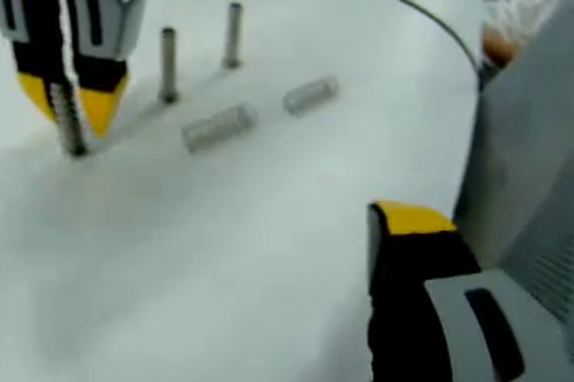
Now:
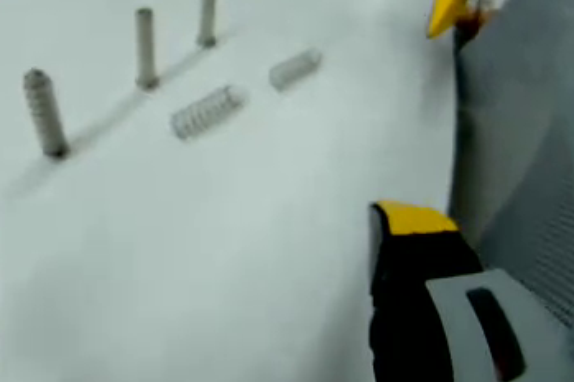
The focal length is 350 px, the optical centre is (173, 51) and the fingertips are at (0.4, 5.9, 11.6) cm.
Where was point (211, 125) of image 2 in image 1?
[221, 141]
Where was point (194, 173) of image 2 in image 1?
[205, 185]
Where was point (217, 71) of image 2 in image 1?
[235, 91]
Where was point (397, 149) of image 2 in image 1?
[407, 178]
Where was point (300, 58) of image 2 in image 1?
[318, 84]
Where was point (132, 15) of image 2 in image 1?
[158, 33]
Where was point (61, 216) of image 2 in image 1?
[70, 212]
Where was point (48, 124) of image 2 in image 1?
[69, 128]
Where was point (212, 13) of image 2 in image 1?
[238, 37]
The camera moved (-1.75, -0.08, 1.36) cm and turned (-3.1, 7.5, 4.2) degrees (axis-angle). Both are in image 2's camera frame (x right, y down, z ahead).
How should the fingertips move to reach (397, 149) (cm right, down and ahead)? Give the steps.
Same point in image 1: (407, 178)
Lens distortion: too large to triangulate
Estimated depth ~ 18.9 cm
Right of the camera ~ 14.7 cm
Down from the camera ~ 6.4 cm
Offset = (right, down, depth) - fingertips = (14.7, 6.4, 18.9) - (0.4, 5.9, 11.6) = (14.3, 0.5, 7.3) cm
Would the fingertips close on that exact spot? no
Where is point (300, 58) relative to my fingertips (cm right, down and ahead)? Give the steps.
Same point in image 1: (318, 84)
Lens distortion: too large to triangulate
Estimated depth ~ 26.1 cm
Right of the camera ~ 9.9 cm
Down from the camera ~ 0.6 cm
Offset = (right, down, depth) - fingertips = (9.9, 0.6, 26.1) - (0.4, 5.9, 11.6) = (9.5, -5.3, 14.5) cm
Would the fingertips close on that exact spot? no
